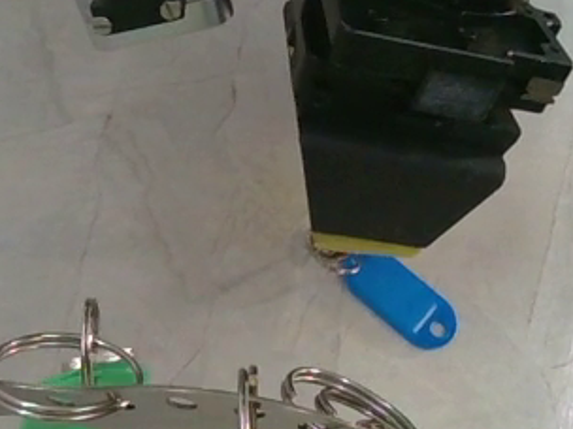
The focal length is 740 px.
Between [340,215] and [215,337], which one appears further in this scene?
[215,337]

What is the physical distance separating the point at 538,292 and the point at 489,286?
19mm

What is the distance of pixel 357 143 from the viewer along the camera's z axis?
0.195 metres

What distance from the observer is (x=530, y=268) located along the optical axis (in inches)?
11.67

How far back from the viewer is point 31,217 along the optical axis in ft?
0.925

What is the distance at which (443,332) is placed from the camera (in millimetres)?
278

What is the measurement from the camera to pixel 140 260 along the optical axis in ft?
0.918

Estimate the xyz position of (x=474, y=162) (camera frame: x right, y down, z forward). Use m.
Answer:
(0.050, -0.014, 0.203)

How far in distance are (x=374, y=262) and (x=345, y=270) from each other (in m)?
0.011

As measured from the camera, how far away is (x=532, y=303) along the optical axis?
290 mm

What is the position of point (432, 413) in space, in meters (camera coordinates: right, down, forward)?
(0.052, 0.071, 0.267)

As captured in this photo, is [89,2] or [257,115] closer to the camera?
[89,2]

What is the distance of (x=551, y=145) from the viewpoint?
324 mm

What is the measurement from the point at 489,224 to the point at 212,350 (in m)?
0.123

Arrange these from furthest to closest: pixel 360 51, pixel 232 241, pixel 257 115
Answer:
pixel 257 115, pixel 232 241, pixel 360 51

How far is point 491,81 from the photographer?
0.176 meters

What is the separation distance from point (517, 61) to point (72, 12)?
0.722 ft
